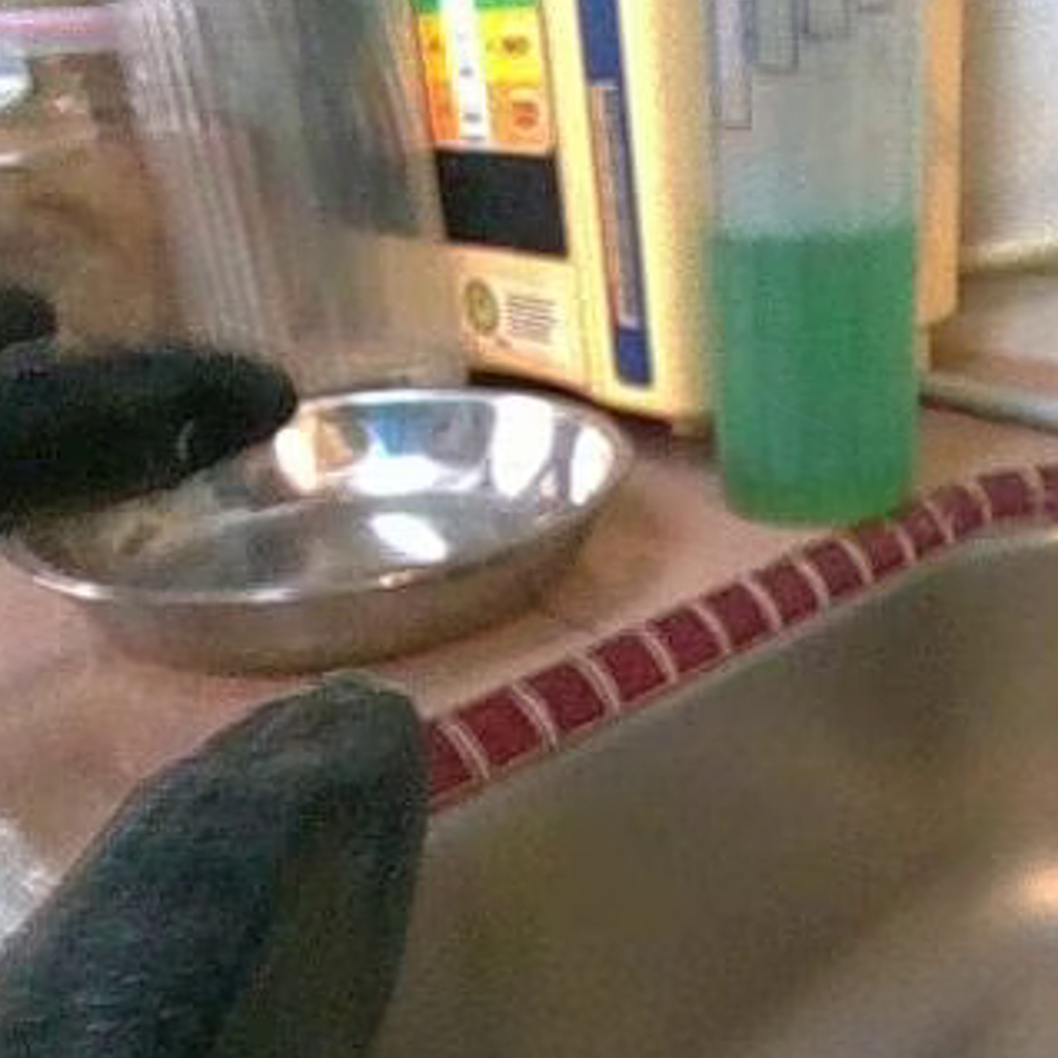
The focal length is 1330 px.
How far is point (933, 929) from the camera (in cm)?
42.6
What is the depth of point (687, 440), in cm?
45.1
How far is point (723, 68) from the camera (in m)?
0.341
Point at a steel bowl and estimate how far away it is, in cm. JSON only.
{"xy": [404, 520], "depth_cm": 40.6}
